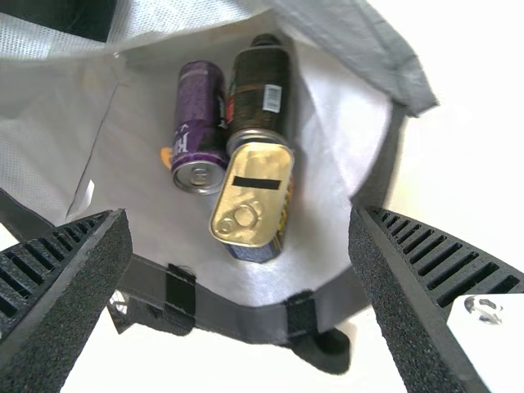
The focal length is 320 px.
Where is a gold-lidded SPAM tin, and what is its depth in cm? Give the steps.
Location: (250, 214)
Edge pixels: (242, 259), (261, 142)
Span in the image = sqrt((261 - 242)^2 + (259 - 142)^2) = 119 px
Physical span ≈ 10.5 cm
Distance = focal length * physical span / span in the image = 320 * 10.5 / 119 = 28.2 cm
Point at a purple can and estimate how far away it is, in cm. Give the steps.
Location: (199, 160)
Edge pixels: (176, 127), (226, 127)
Span in the image = 226 - 176 = 50 px
Physical span ≈ 5.0 cm
Distance = focal length * physical span / span in the image = 320 * 5.0 / 50 = 32.0 cm
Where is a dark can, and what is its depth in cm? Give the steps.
Location: (260, 81)
Edge pixels: (228, 92), (287, 98)
Span in the image = sqrt((287 - 228)^2 + (98 - 92)^2) = 59 px
Physical span ≈ 6.2 cm
Distance = focal length * physical span / span in the image = 320 * 6.2 / 59 = 33.6 cm
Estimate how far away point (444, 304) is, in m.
0.07
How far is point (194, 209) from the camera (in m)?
0.31
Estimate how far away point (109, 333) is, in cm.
27.5
